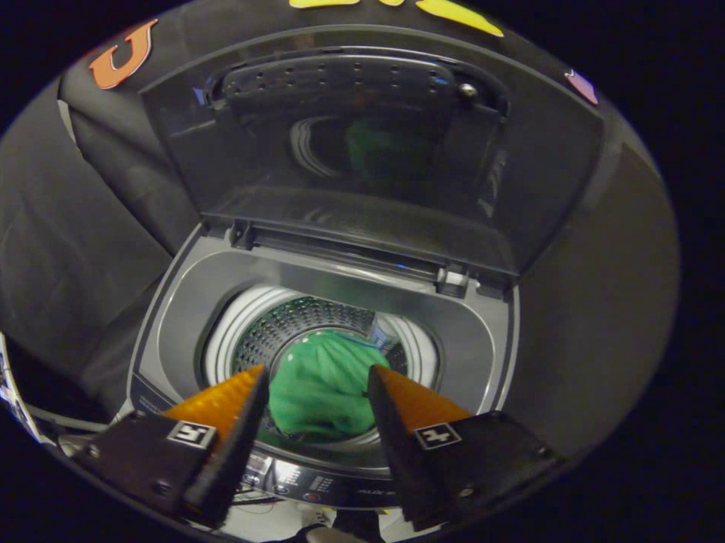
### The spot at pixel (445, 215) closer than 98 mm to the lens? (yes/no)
no

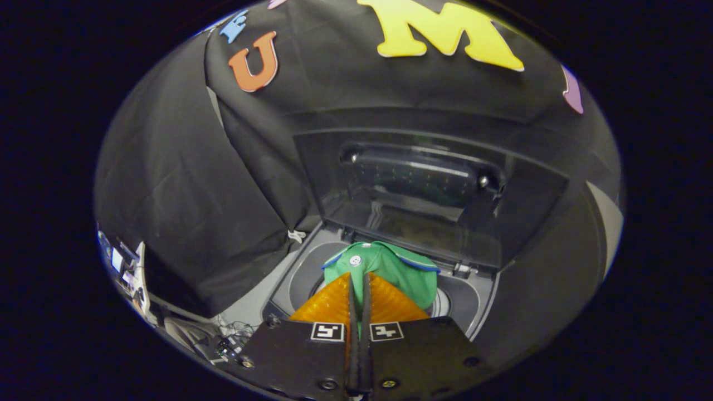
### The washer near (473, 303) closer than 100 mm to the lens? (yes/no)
no

